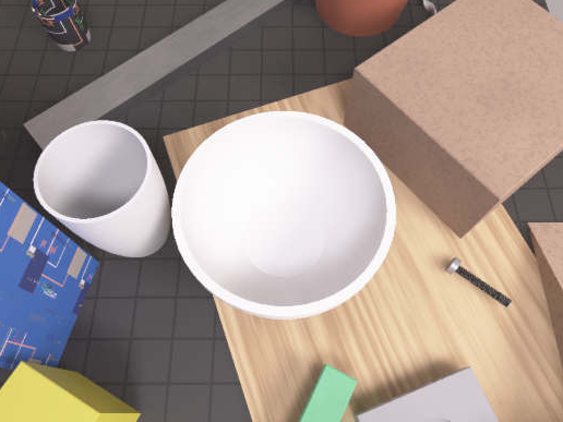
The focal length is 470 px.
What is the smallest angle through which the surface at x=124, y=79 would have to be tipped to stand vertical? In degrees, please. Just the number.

90

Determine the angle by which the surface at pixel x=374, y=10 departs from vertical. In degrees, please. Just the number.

6

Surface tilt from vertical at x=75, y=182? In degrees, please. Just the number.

4

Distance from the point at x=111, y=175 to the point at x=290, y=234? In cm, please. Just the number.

11.9

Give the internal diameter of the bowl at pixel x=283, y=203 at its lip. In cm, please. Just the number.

11.4

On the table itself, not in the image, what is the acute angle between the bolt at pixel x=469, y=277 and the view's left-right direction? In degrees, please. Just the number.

38

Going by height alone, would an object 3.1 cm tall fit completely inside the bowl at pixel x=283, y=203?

yes

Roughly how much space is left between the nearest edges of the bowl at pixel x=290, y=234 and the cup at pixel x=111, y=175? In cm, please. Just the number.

0.6

